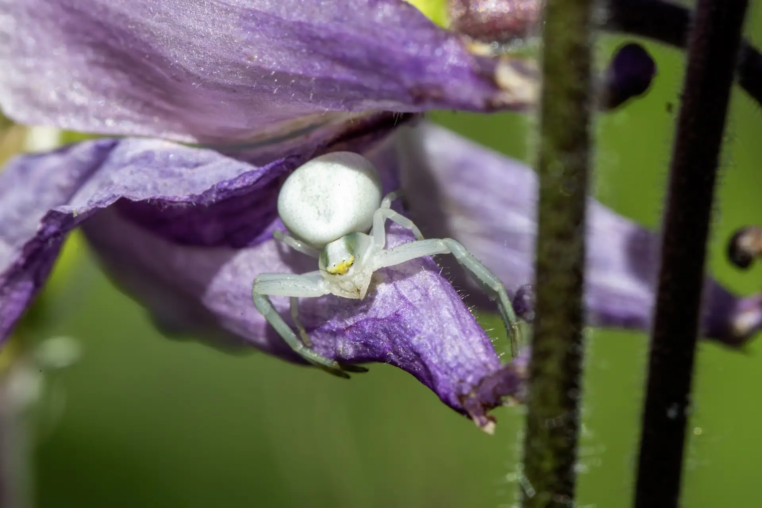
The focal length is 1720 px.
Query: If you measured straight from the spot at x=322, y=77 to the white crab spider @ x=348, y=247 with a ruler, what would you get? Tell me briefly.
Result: Just about 0.9 cm.
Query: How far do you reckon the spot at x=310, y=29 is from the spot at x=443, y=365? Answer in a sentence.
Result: The distance is about 1.9 cm.
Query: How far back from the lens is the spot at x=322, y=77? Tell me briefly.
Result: 8.8 cm or so.
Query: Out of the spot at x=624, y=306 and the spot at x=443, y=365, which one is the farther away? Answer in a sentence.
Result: The spot at x=624, y=306 is the more distant one.
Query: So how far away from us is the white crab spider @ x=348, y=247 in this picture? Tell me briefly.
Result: About 8.6 cm from the camera.
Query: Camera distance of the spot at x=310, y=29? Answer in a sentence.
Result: The spot at x=310, y=29 sits about 8.7 cm away.
